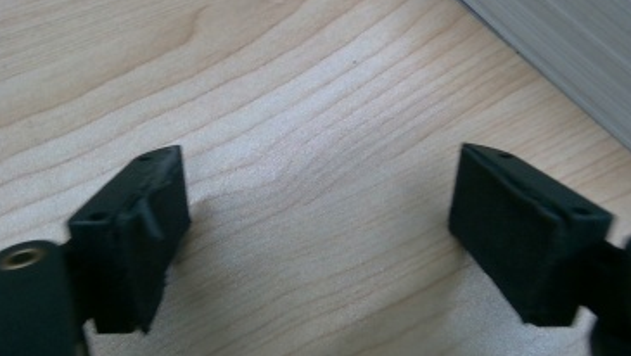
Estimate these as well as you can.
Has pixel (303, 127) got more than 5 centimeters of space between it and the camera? Yes.
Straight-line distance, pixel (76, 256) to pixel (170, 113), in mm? Around 65 millimeters.
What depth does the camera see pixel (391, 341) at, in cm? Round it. Around 9 centimeters.
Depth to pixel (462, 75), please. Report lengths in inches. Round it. Around 5 inches.
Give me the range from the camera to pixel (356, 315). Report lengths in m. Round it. Around 0.09 meters.
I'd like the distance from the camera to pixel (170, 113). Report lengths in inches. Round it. Around 5 inches.
